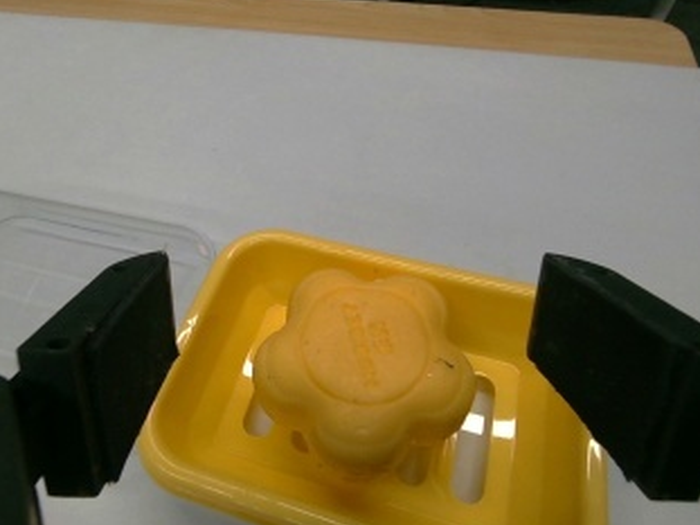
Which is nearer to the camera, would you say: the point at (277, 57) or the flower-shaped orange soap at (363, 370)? Closer: the flower-shaped orange soap at (363, 370)
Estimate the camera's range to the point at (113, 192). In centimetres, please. Roughly 23.7 cm from the viewpoint.
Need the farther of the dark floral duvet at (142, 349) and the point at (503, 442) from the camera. This photo doesn't show any dark floral duvet.
